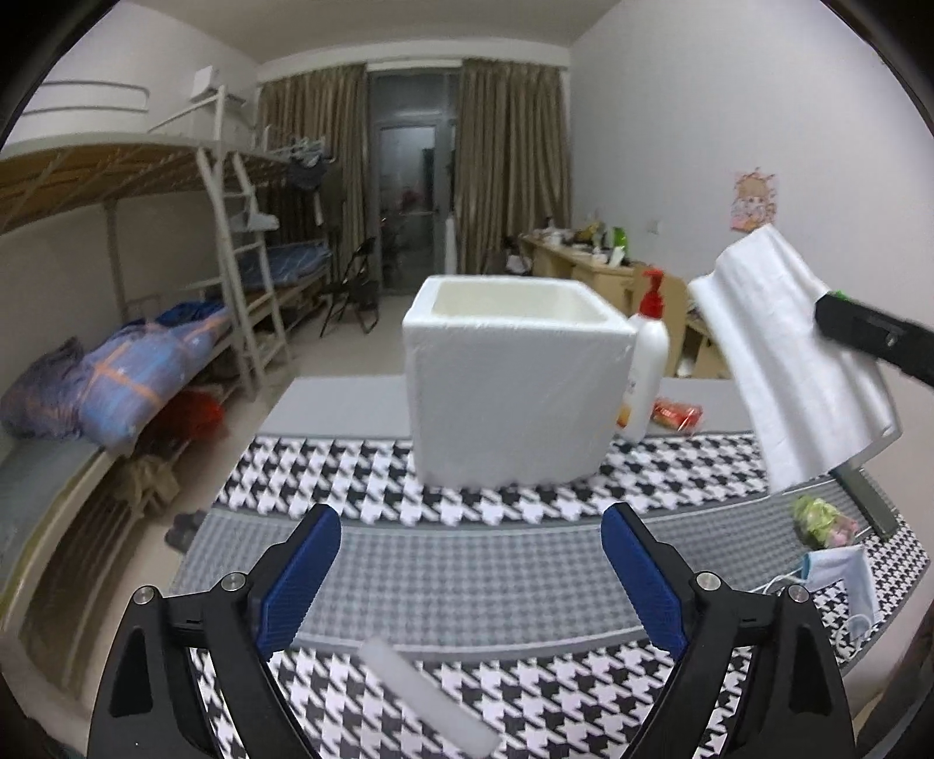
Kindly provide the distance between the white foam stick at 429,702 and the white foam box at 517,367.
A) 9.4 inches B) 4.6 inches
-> A
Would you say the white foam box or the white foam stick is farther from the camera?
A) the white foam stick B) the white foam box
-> B
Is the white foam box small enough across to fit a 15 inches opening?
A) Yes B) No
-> A
